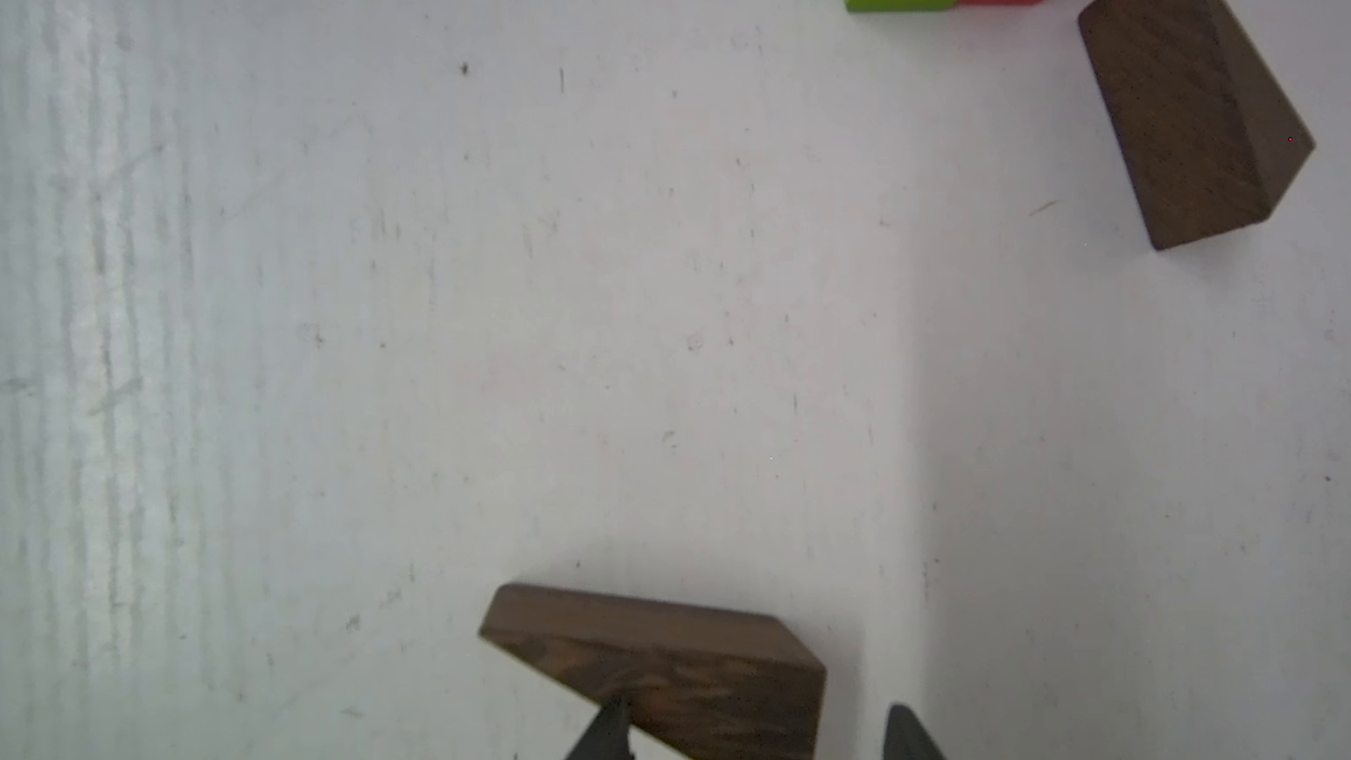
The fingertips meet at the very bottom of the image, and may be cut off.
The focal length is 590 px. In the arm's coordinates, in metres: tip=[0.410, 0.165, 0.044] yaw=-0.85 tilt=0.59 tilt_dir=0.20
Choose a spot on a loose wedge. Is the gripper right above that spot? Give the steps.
Loose wedge: at (680, 684)
Going straight down, the gripper lands at: (734, 719)
Error right in the image: about -0.009 m
Error up in the image: about 0.007 m
Image right, in the arm's axes = (cos(yaw), sin(yaw)) = (cos(-0.85), sin(-0.85)) = (0.660, -0.751)
Image up, in the arm's axes = (-sin(yaw), cos(yaw)) = (0.751, 0.660)
Move = error right * image right + error up * image up = -0.009 * (0.660, -0.751) + 0.007 * (0.751, 0.660) = (-0.001, 0.011) m
Goal = tip + move = (0.410, 0.165) + (-0.001, 0.011) = (0.409, 0.176) m
Distance to move = sqrt((-0.001)^2 + 0.011^2) = 0.011 m
Lined up (within 0.02 m)? 0.011 < 0.02, so yes
